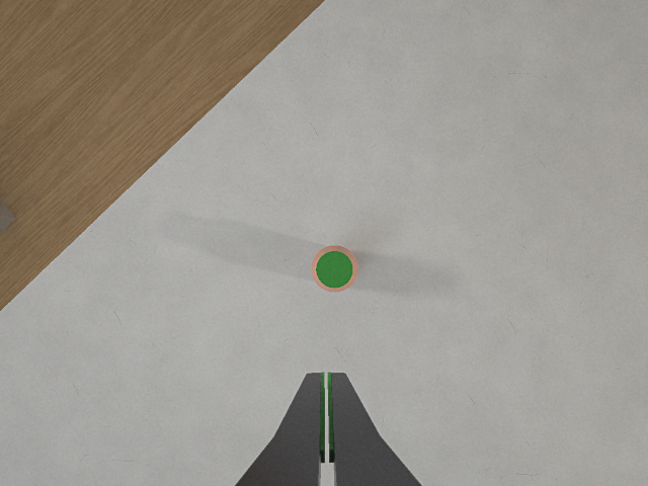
(1) Quick one: depth of the bottle at column 334, row 268?
Solution: 27.1 cm
(2) How distant is pixel column 417, row 399 from pixel column 596, row 0?
Solution: 52.5 cm
(3) Give me the direct distance from the bottle at column 334, row 268 to pixel column 455, row 28.
Solution: 35.0 cm
(4) For this image, is the camera closer to pixel column 178, row 49 or not, when compared with pixel column 596, row 0? Answer yes or no.
Solution: no
(5) how far away is pixel column 256, row 319 from the camera in this shot
Solution: 39.7 cm
